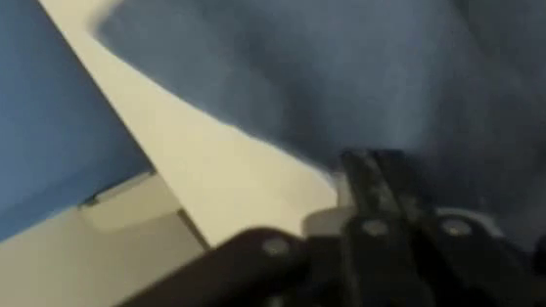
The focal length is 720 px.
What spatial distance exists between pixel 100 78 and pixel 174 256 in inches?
50.05

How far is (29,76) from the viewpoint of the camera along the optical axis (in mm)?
857

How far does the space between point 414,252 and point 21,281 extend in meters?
1.596

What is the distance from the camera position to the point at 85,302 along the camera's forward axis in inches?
64.45

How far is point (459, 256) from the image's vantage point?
4.78 inches

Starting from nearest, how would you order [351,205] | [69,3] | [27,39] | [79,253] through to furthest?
[351,205] → [69,3] → [27,39] → [79,253]

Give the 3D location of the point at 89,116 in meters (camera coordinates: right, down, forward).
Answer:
(-0.224, -0.045, 0.864)

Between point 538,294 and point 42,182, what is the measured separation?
806mm

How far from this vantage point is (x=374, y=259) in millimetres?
118

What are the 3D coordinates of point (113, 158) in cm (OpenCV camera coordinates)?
(-19.4, 0.6, 86.2)

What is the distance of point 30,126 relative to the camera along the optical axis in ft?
2.798

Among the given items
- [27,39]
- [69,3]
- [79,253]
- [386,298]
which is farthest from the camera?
[79,253]

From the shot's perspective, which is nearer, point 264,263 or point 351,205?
point 264,263

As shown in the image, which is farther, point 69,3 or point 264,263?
point 69,3

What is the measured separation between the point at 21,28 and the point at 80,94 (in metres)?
0.109

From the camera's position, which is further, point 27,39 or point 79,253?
point 79,253

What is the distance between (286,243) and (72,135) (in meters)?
0.777

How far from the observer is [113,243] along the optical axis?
5.736 feet

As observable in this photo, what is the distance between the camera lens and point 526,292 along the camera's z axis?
0.104 m

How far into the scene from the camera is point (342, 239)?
0.415ft

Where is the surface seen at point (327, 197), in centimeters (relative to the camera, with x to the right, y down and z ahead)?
(3.4, 2.8, 46.6)

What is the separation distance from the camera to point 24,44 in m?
0.858
